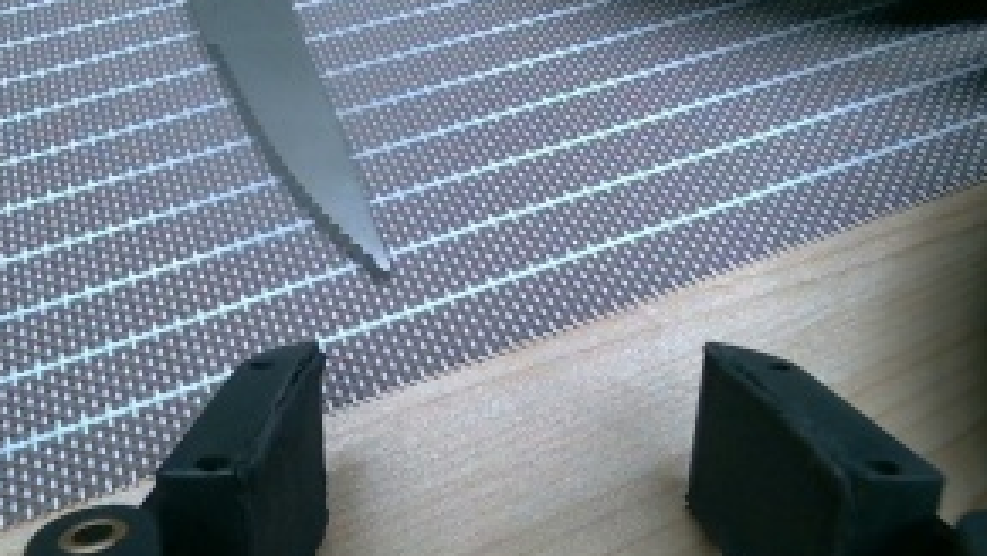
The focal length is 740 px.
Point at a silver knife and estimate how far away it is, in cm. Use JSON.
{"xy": [239, 5], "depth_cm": 16.5}
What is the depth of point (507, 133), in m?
0.145
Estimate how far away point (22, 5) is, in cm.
16.9
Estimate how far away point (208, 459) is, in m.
0.070
